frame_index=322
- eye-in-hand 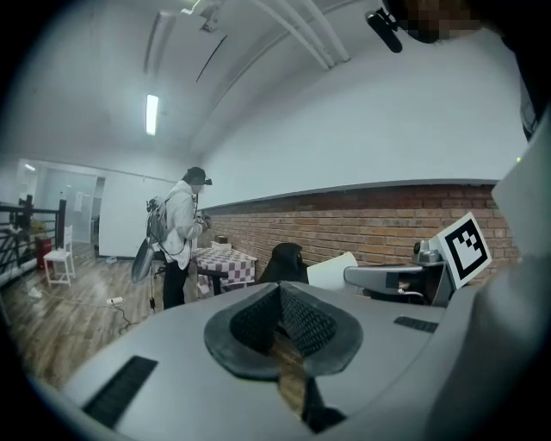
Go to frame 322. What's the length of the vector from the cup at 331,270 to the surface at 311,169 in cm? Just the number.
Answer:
90.6
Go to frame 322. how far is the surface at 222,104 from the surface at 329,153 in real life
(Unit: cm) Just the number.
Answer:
218.2
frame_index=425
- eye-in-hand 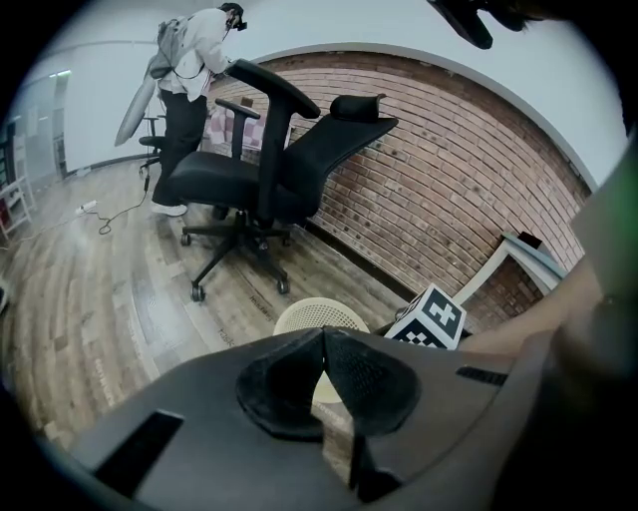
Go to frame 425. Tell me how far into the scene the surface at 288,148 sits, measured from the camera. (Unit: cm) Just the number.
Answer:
75.5
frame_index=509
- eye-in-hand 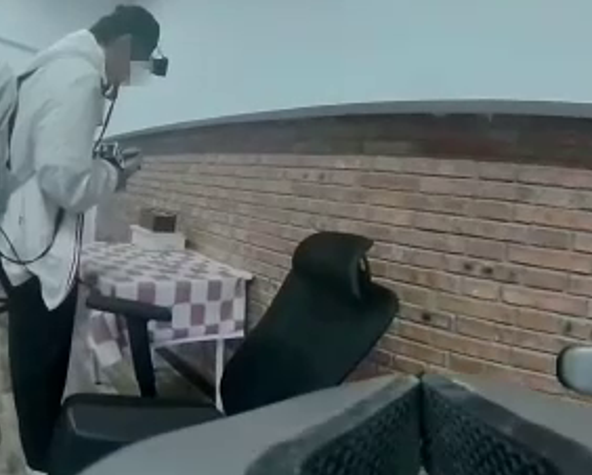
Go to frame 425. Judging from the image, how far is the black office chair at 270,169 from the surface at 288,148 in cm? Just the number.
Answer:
56.4
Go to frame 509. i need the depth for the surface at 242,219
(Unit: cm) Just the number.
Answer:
155.2
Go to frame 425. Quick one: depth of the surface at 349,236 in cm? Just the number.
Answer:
109.2
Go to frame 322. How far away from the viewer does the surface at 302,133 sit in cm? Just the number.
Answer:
102.6
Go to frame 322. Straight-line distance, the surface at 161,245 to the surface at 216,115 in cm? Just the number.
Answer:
243.6
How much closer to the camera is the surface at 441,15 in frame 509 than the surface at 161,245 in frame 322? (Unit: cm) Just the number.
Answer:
18.2
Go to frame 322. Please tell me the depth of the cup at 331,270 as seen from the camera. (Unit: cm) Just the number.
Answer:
19.0
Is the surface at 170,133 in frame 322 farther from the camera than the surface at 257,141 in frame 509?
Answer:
yes
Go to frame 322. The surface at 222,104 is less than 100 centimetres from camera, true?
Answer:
no
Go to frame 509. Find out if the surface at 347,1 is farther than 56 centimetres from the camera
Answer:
yes
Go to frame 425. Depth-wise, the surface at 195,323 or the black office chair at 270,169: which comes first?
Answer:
black office chair at 270,169
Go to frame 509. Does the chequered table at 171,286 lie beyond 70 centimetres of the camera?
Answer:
yes
